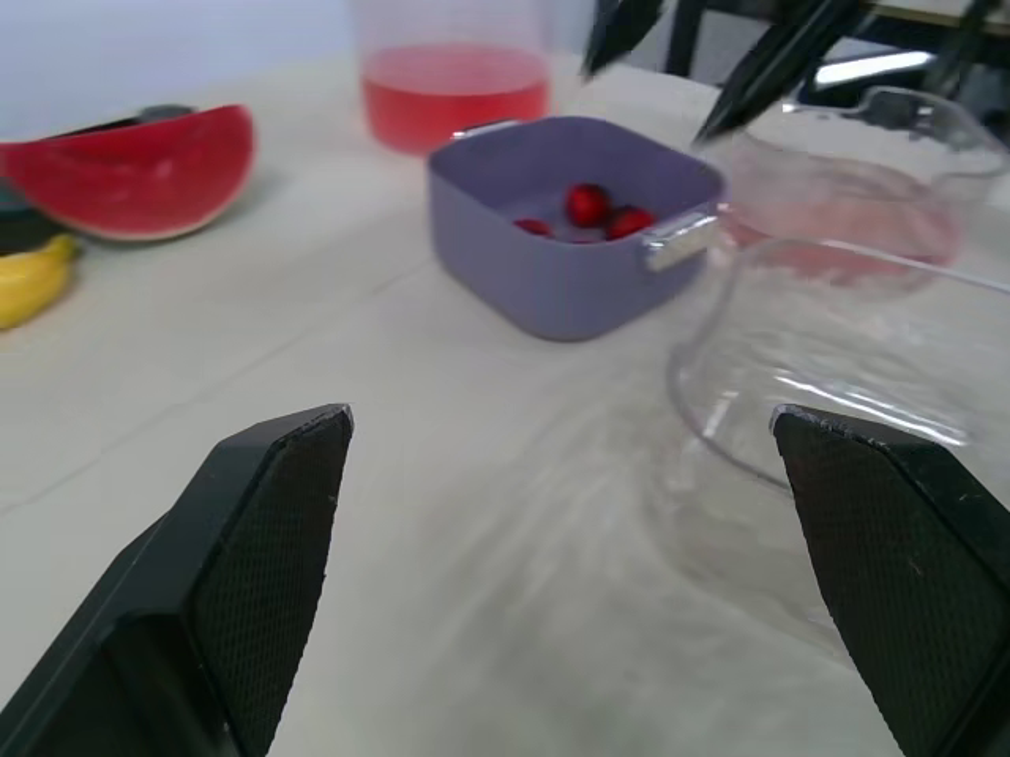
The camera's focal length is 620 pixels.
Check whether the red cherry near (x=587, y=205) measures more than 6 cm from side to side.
no
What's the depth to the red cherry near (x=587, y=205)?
Estimated at 40.4 cm.
